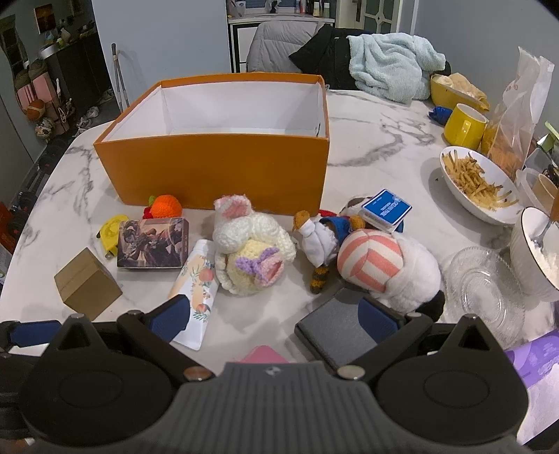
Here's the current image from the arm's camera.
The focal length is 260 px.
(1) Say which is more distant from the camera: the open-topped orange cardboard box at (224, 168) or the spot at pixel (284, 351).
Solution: the open-topped orange cardboard box at (224, 168)
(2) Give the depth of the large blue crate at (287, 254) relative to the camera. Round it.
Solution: not in frame
